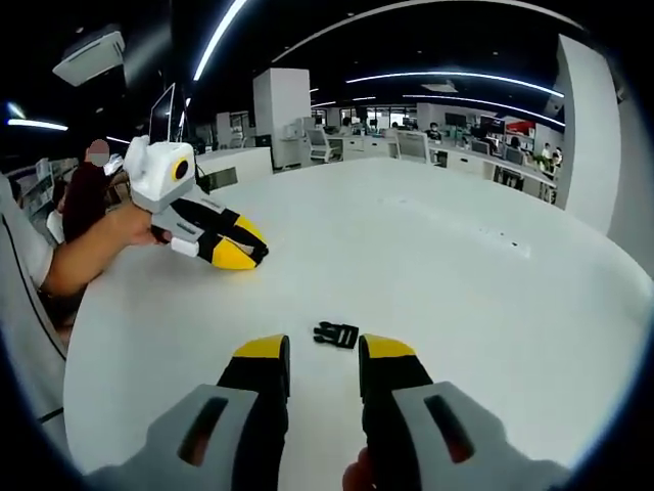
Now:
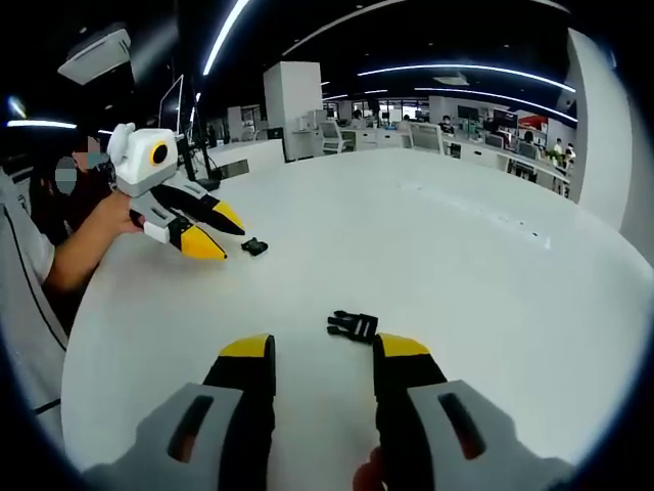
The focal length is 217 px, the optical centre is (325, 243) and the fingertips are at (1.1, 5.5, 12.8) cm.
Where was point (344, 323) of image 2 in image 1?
[329, 333]
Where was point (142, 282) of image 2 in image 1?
[148, 291]
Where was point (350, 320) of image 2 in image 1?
[333, 330]
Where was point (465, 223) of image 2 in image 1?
[447, 236]
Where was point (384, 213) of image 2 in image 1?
[369, 227]
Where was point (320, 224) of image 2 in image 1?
[308, 237]
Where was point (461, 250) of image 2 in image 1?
[442, 263]
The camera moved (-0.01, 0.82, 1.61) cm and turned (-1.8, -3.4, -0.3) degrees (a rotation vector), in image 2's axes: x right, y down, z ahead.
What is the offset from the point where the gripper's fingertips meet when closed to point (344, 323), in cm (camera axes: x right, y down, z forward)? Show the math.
In image 1: (329, 333)
Lens distortion: small
With the camera's turn undone = (329, 333) rotated by (1.8, 3.4, 0.3) degrees = (341, 325)
Disparity in x = 341 − 344 = -3 px, too small to triangulate
Depth ≈ 13.6 cm
Right of the camera ≈ 1.3 cm
Down from the camera ≈ 5.3 cm
From the fingertips = (right, down, depth) − fingertips = (1.3, 5.3, 13.6) − (1.1, 5.5, 12.8) = (0.2, -0.2, 0.8) cm
Between the fingers? maybe
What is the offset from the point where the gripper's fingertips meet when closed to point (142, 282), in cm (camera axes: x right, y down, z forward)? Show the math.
In image 1: (148, 291)
Lens distortion: too large to triangulate
Depth ≈ 18.6 cm
Right of the camera ≈ -21.9 cm
Down from the camera ≈ 4.6 cm
From the fingertips = (right, down, depth) − fingertips = (-21.9, 4.6, 18.6) − (1.1, 5.5, 12.8) = (-23.0, -0.9, 5.8) cm
Between the fingers? no
